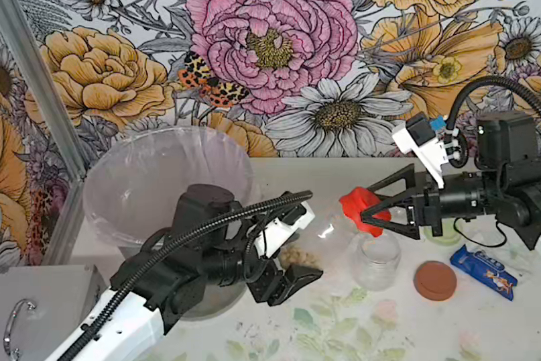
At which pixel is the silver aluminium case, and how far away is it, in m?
(22, 307), 0.777 m
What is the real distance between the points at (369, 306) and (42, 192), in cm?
74.6
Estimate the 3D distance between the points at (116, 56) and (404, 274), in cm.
74.0
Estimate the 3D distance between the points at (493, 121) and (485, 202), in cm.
10.2
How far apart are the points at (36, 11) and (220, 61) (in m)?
0.355
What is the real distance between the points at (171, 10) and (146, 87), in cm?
19.9
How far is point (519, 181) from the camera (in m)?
0.603
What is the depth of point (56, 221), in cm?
117.9
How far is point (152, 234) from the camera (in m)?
0.600
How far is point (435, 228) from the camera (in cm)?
63.6
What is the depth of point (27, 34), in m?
0.995
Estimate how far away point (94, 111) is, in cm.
116.1
